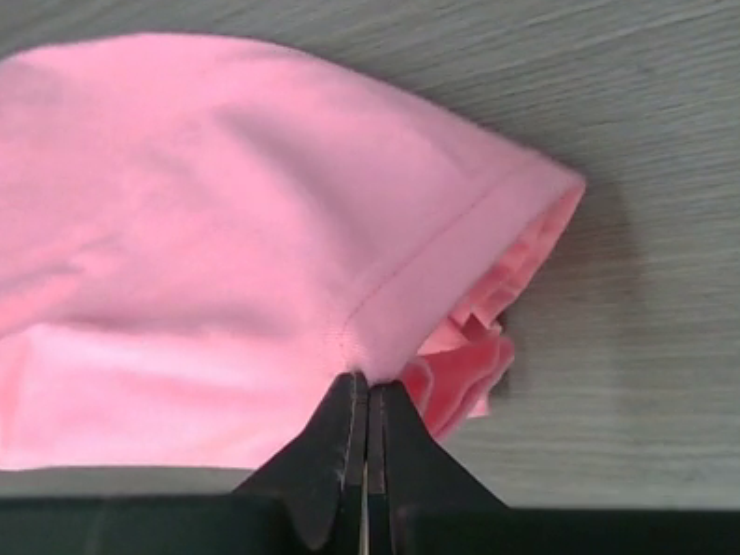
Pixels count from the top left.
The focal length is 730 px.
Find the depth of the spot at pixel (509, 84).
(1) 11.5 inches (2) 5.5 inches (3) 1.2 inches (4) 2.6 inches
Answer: 1
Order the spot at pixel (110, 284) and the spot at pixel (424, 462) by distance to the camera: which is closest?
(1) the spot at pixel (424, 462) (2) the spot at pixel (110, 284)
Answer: 1
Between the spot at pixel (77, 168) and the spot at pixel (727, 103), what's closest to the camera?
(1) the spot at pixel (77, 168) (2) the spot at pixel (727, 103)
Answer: 2
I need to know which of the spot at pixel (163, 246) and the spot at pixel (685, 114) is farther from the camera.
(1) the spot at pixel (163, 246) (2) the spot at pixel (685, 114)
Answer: 1
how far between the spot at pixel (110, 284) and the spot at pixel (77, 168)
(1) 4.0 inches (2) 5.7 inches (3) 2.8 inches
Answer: 3
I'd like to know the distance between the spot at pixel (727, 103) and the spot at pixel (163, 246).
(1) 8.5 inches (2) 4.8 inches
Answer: 1
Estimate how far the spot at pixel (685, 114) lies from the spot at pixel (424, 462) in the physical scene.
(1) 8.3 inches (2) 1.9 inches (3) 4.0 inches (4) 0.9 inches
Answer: 1
